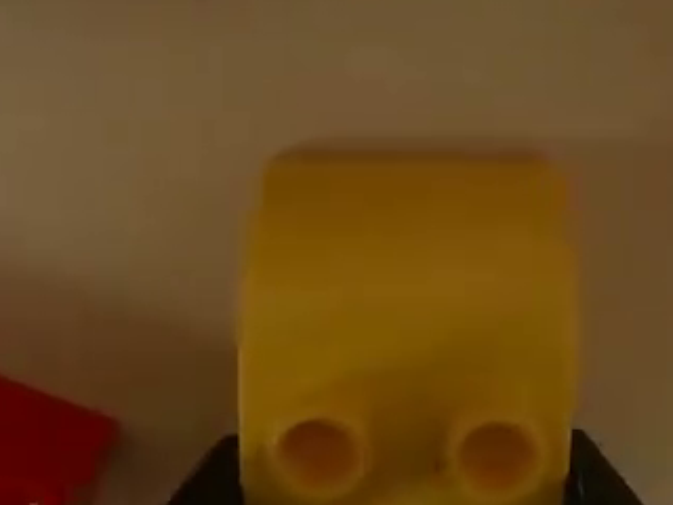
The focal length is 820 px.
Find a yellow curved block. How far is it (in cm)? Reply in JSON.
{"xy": [409, 350], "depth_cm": 7.9}
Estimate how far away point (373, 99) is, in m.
0.09
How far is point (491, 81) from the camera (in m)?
0.09
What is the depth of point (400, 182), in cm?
8.9
